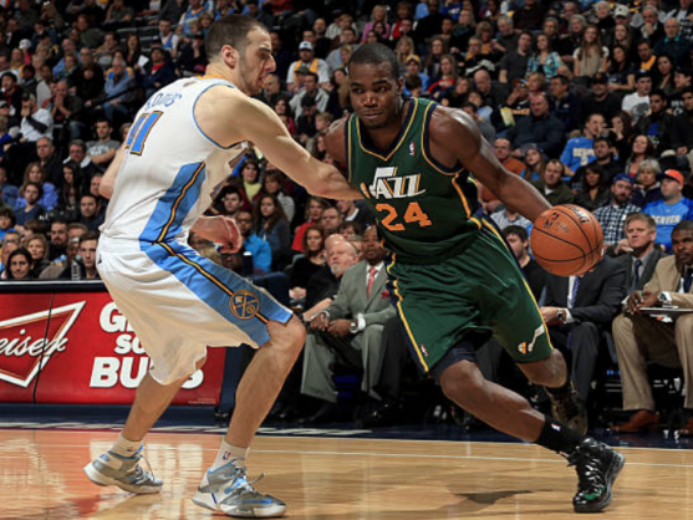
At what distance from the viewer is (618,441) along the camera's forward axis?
21.3 feet

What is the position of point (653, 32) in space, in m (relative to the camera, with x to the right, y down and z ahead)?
(3.69, -2.73, 12.17)

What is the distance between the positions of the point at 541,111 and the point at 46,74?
8998 millimetres

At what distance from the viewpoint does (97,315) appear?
327 inches

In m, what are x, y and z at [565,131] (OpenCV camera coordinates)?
(2.51, -1.48, 11.63)

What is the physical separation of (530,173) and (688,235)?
3.51 metres

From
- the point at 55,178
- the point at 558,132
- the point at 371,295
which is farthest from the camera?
the point at 55,178

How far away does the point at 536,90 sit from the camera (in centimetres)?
1168

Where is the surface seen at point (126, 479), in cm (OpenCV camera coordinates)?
(-92, 92, 425)

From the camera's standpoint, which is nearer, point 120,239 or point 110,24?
point 120,239

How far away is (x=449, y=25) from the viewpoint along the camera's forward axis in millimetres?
13988

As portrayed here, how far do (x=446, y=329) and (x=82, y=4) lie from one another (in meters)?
17.2

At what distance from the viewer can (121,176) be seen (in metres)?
3.98

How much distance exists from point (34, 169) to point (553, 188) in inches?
290

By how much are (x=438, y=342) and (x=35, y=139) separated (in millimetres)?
12751

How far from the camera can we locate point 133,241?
12.6 feet

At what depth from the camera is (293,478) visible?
474 centimetres

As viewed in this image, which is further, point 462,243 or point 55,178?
point 55,178

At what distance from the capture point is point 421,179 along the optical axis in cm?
398

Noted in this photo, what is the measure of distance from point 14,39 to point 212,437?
14445 millimetres

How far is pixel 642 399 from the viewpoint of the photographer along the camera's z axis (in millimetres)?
7032

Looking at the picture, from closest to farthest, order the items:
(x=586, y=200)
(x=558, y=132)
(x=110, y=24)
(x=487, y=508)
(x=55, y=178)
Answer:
(x=487, y=508) → (x=586, y=200) → (x=558, y=132) → (x=55, y=178) → (x=110, y=24)

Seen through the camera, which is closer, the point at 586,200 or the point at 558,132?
the point at 586,200
